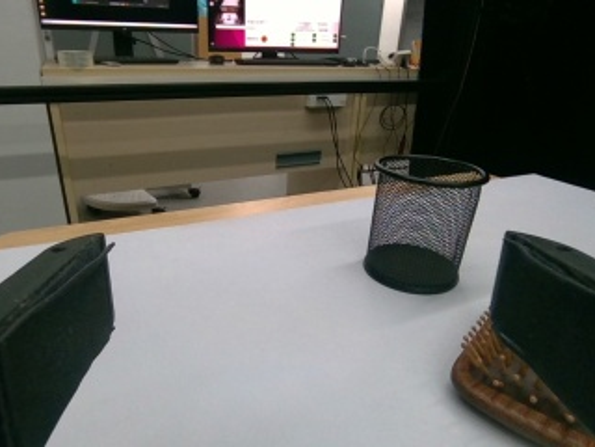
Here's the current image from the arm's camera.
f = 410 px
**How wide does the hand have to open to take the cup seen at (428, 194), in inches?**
3.0 in

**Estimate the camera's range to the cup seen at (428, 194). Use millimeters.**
307 mm

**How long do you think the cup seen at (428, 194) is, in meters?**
0.126 m

